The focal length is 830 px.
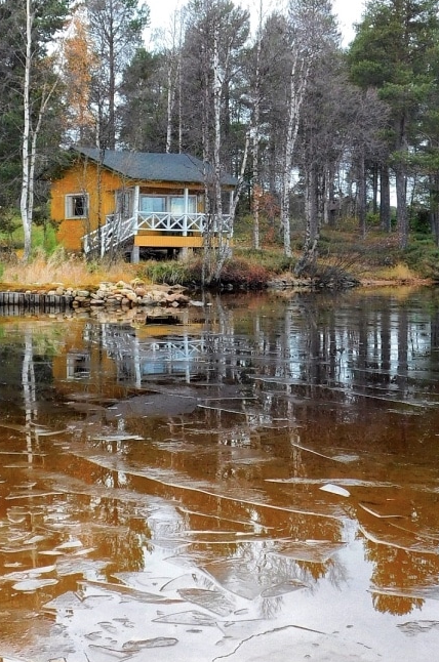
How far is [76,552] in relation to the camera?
13.6ft

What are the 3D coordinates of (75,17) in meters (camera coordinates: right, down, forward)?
(-5.84, -12.70, 33.43)

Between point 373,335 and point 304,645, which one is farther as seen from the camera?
point 373,335

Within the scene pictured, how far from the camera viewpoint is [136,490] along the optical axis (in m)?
5.28

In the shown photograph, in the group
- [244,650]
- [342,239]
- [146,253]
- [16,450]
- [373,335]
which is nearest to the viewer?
[244,650]

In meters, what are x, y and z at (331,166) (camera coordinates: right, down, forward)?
(6.31, -9.27, 47.08)

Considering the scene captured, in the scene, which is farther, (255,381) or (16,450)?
(255,381)

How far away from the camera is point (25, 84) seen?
91.6ft

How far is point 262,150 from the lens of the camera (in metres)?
50.8

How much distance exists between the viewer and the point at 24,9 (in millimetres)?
29902

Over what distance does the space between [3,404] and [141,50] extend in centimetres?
4306

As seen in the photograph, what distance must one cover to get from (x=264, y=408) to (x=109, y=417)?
1561mm

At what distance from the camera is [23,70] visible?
30823mm

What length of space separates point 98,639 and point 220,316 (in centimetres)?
1774

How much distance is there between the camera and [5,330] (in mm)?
17183

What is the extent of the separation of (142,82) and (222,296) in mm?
21977

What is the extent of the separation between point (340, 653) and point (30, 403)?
5856mm

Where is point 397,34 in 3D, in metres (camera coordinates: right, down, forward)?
(9.91, -16.57, 46.89)

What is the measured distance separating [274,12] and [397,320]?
19061 millimetres

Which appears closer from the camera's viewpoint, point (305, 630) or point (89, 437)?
point (305, 630)

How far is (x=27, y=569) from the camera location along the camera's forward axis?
155 inches

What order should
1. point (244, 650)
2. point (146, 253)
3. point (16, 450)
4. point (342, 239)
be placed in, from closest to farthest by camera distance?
point (244, 650), point (16, 450), point (146, 253), point (342, 239)

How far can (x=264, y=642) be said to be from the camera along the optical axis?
10.7 feet
